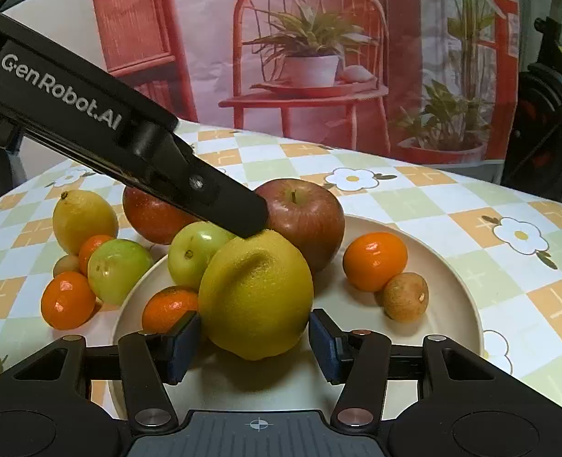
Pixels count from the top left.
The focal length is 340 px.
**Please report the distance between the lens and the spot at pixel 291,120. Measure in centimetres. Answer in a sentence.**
The spot at pixel 291,120 sits 89 cm from the camera.

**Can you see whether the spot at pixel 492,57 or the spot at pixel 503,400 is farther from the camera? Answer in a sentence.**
Of the pair the spot at pixel 492,57 and the spot at pixel 503,400, the one farther out is the spot at pixel 492,57.

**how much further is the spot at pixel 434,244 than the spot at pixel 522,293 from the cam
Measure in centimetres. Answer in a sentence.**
Seen from the camera, the spot at pixel 434,244 lies further off than the spot at pixel 522,293 by about 6 cm.

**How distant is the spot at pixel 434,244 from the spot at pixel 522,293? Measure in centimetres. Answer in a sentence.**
Between the spot at pixel 522,293 and the spot at pixel 434,244, the distance is 8 cm.

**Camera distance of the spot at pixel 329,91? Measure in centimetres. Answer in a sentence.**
From the lens, the spot at pixel 329,91 is about 86 cm away.

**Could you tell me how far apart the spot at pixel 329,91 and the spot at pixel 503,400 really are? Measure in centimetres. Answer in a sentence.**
Measured in 3D, the distance from the spot at pixel 329,91 to the spot at pixel 503,400 is 90 cm.

